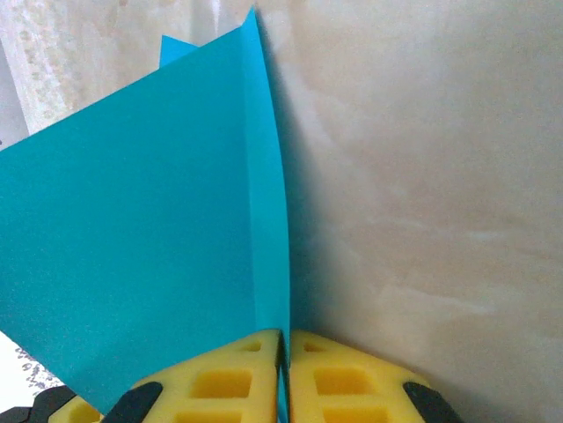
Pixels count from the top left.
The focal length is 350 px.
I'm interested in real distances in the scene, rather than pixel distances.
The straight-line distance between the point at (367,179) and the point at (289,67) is 1.2 inches.
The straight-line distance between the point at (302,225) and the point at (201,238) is 1.1 inches.
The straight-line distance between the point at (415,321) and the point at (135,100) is 3.2 inches.
